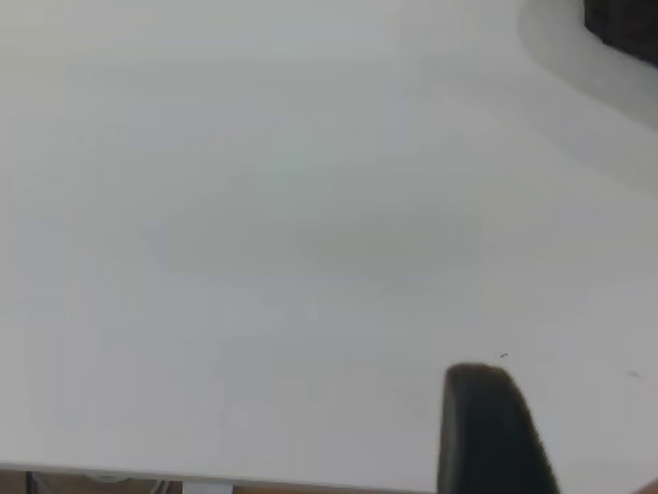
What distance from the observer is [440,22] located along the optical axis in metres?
0.562

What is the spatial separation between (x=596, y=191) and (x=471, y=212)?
65 millimetres

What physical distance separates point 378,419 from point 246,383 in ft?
0.214

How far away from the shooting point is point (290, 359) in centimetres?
48.8

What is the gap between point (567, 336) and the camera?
0.491 m

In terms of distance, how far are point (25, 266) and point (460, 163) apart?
232 millimetres

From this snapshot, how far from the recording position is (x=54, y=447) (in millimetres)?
473

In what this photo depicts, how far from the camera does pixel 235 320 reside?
496 millimetres

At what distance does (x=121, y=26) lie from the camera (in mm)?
564

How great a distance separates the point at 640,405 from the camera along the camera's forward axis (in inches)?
18.81

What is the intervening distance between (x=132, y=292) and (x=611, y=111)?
27.0 cm

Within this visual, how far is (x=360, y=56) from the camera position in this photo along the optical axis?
554 mm

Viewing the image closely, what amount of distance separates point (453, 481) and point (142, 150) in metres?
0.454

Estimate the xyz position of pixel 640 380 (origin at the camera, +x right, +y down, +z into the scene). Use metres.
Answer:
(0.146, 0.063, 0.482)

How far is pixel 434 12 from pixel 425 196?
0.116 metres

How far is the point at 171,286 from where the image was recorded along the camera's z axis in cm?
50.4

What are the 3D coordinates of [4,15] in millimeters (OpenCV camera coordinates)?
(-188, -134, 569)

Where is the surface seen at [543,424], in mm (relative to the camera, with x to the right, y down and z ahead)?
(99, 82, 475)
